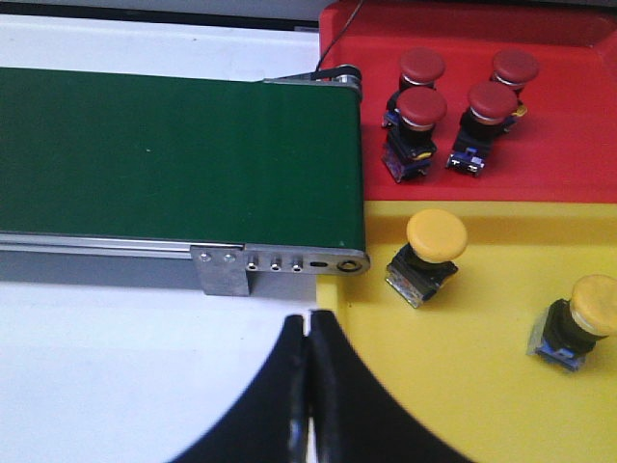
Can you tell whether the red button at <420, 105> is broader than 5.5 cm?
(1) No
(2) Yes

1

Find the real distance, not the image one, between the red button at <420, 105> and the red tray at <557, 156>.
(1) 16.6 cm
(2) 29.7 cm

1

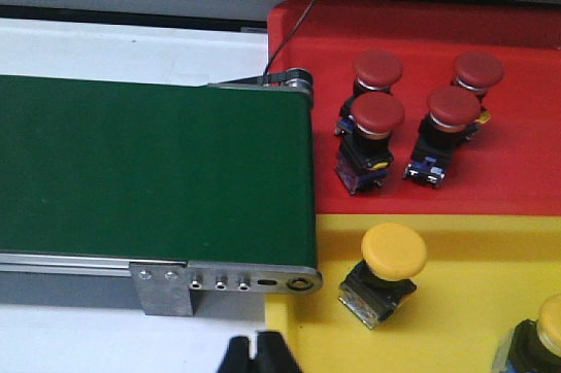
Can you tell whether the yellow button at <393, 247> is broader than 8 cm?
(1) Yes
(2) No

2

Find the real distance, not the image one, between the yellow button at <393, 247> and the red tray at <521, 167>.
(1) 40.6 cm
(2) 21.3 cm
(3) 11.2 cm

2

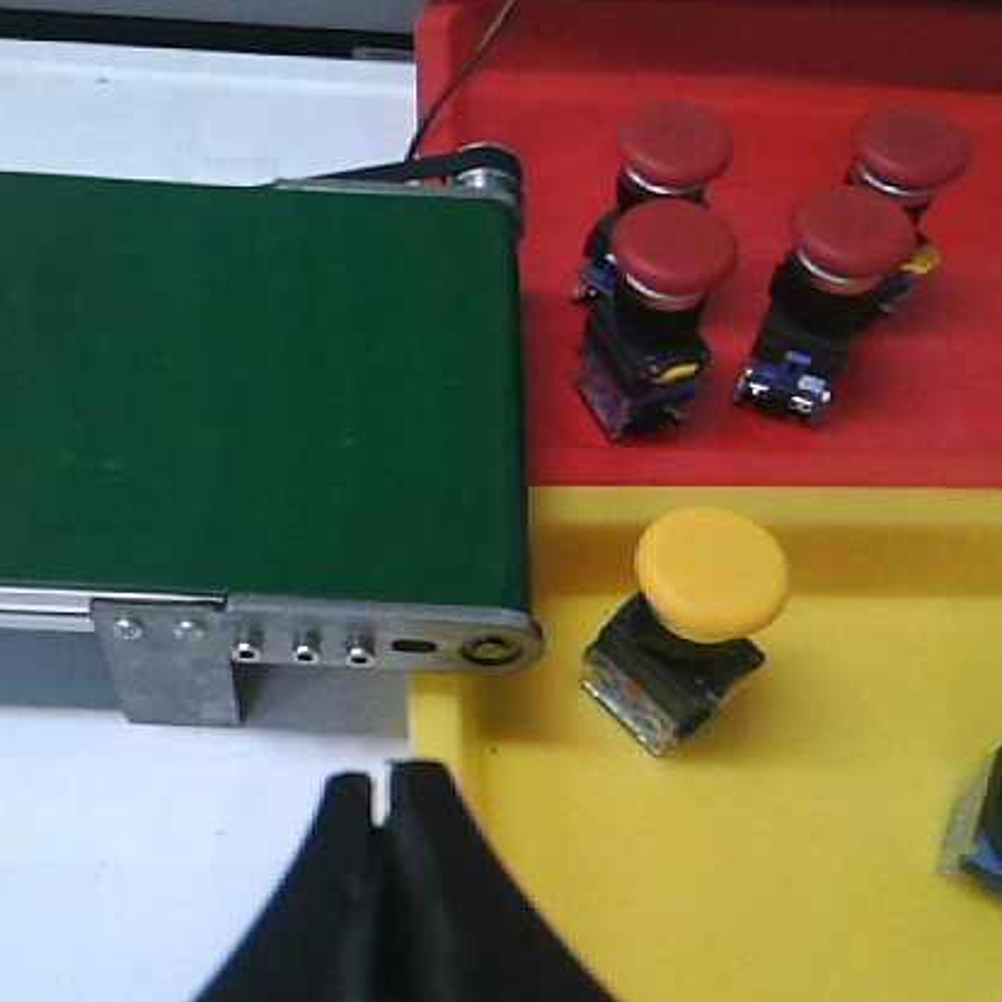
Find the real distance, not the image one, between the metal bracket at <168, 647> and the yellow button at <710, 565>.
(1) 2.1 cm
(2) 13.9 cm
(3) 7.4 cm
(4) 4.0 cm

2

